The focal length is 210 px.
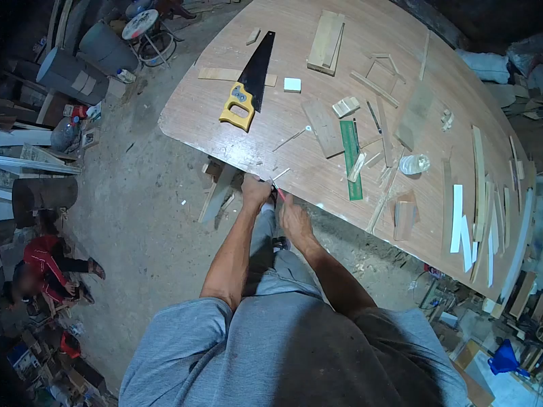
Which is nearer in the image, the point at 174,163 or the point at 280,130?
the point at 280,130

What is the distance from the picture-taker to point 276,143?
0.598 metres

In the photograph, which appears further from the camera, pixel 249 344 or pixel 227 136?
pixel 227 136

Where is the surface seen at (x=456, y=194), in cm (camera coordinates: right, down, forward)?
(74.4, -4.6, 59.9)

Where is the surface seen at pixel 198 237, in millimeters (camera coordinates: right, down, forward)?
(-503, 225, 1363)

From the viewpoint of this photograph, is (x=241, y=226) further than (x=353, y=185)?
No

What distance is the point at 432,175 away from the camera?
0.617 meters

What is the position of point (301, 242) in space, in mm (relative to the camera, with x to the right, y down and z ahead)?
(75, 96, 505)

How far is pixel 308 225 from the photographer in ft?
1.759

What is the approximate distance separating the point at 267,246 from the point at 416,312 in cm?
69.8

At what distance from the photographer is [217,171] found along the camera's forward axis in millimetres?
976

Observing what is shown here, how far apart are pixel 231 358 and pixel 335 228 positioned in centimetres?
128.6

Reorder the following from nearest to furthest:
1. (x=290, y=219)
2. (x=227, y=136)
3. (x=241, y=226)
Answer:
(x=241, y=226)
(x=290, y=219)
(x=227, y=136)

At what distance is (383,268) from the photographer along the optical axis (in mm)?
1403

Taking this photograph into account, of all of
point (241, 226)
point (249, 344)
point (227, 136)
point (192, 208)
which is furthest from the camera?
point (192, 208)

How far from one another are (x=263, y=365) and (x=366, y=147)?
0.635 metres

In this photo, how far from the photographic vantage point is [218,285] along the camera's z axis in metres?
0.351

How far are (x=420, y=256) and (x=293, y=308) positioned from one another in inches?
23.04

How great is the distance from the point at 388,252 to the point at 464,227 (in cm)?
82.8

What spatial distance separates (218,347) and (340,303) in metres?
0.245

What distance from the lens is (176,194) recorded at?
1.363m

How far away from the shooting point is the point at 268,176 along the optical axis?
59.7 cm

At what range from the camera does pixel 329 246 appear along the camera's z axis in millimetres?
1374
